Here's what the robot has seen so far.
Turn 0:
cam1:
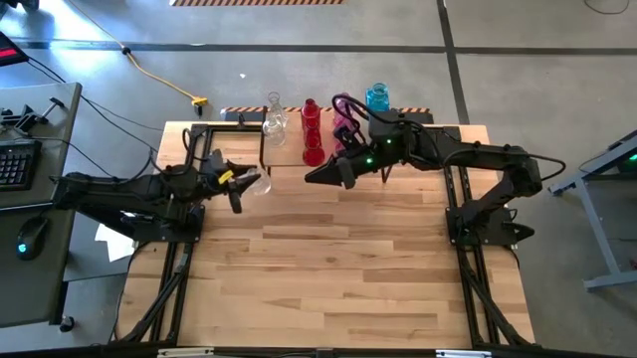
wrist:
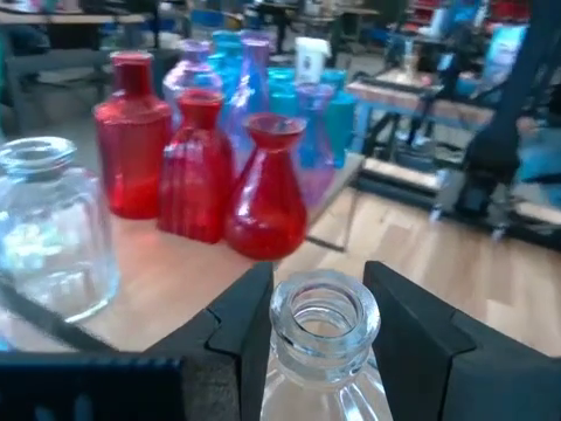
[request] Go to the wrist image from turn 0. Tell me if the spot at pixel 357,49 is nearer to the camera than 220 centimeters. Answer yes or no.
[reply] no
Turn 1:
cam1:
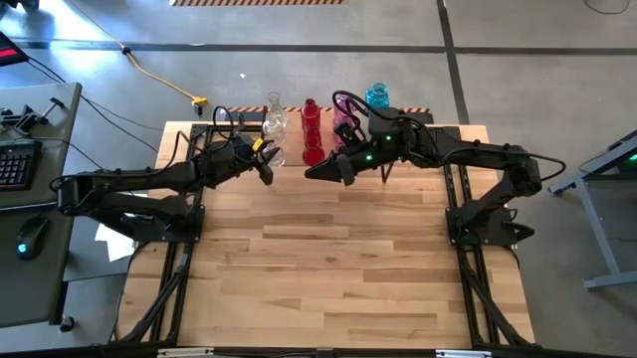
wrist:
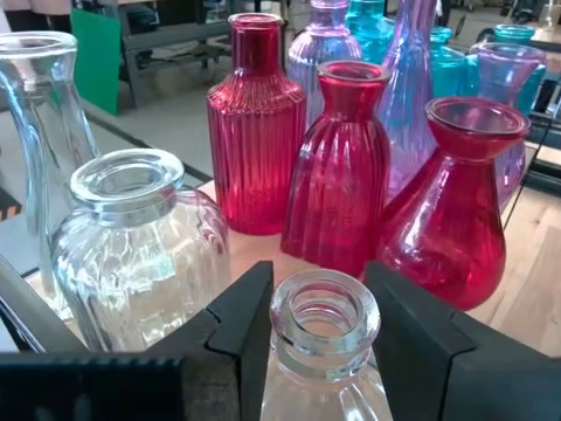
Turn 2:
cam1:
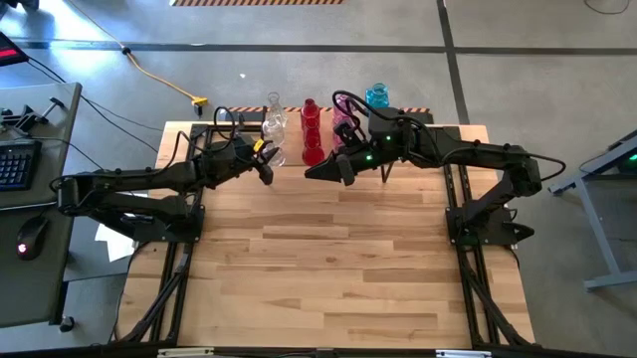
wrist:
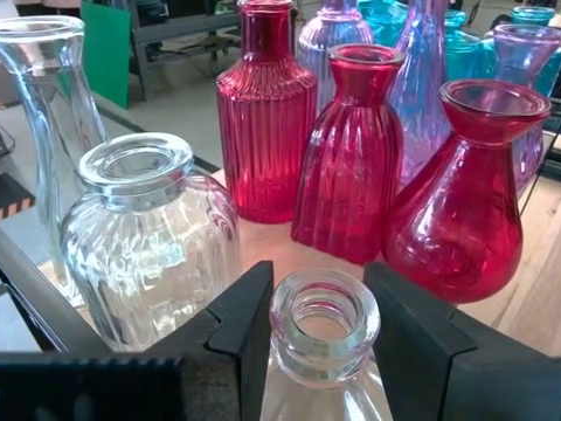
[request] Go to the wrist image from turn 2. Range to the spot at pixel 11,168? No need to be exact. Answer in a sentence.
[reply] The camera is 233 centimeters from the spot at pixel 11,168.
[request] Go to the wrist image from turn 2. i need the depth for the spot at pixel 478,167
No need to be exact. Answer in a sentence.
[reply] Its depth is about 16 centimeters.
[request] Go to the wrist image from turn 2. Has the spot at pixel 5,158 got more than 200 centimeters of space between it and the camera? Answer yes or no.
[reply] yes
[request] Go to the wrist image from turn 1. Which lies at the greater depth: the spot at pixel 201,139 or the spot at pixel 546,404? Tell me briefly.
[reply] the spot at pixel 201,139
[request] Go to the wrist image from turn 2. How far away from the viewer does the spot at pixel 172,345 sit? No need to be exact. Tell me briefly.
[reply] Around 6 centimeters.
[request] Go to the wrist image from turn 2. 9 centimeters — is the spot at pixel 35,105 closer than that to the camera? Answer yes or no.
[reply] no
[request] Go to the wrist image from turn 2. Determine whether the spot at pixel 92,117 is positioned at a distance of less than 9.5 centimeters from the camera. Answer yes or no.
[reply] no
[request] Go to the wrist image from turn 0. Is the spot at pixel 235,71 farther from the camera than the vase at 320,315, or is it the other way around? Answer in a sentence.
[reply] The spot at pixel 235,71 is further.
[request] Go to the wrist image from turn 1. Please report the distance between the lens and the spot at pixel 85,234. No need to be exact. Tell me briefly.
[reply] Estimated at 12 centimeters.
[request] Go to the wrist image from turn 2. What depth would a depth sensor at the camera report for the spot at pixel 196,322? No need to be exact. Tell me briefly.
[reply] Roughly 7 centimeters from the viewpoint.
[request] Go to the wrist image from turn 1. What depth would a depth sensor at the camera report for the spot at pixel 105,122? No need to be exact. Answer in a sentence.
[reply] The depth is 296 centimeters.
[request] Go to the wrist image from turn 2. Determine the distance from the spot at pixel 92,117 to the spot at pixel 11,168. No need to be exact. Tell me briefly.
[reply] Around 267 centimeters, point to point.
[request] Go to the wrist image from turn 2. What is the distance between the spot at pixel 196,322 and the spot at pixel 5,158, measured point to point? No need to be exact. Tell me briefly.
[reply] ~296 centimeters
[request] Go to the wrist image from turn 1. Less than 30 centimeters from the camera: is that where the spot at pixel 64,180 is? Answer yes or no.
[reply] yes
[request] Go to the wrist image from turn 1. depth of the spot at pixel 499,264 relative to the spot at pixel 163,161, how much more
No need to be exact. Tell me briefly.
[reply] Roughly 5 centimeters.
